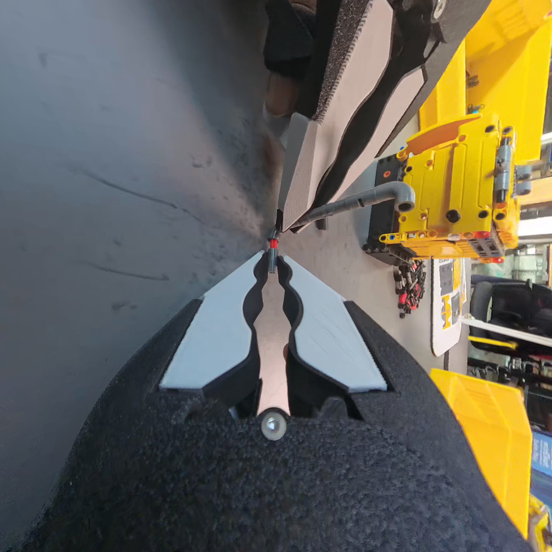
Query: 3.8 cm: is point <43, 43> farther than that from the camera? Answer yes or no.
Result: Yes
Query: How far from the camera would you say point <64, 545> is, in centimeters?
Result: It's 3.7 cm away.
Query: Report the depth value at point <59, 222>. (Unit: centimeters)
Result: About 9.1 cm from the camera.
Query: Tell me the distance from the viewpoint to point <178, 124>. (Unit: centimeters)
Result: Around 11.9 cm.
